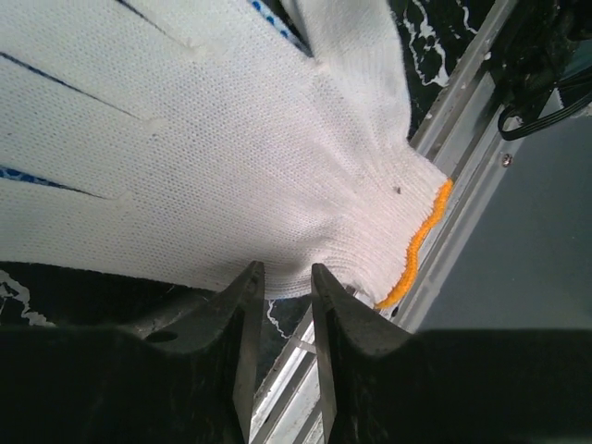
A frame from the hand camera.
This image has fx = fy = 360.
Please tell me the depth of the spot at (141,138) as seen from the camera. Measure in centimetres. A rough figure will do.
11
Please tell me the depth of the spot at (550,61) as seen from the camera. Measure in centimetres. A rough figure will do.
24
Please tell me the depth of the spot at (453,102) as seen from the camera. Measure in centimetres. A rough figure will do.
22
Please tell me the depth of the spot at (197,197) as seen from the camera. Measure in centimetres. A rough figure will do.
13
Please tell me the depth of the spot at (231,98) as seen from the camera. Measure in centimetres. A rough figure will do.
13
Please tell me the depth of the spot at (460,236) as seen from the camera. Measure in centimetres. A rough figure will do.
25
